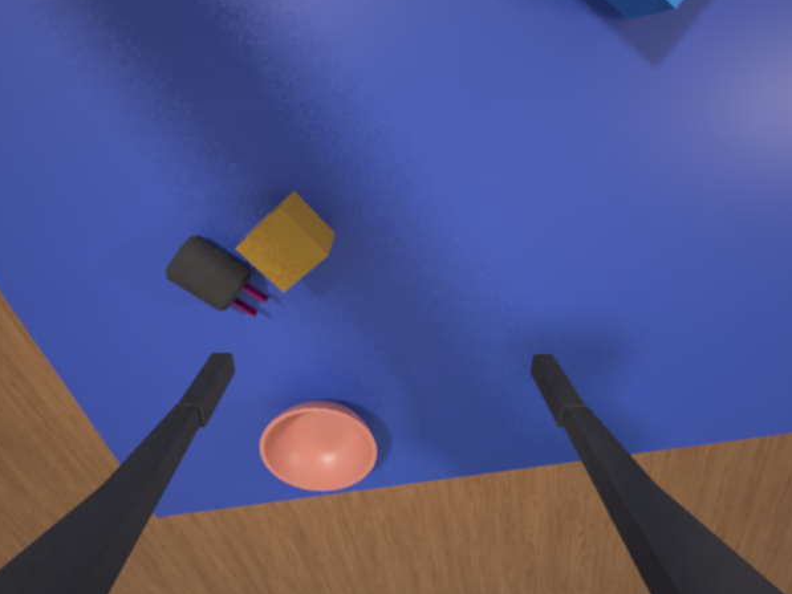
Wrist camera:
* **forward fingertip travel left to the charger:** 0.10 m.
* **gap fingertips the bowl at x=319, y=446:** 0.21 m.
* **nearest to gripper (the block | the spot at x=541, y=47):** The block.
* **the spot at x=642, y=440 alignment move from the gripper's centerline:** 0.20 m to the right and 0.16 m down.
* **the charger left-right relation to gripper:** Left.
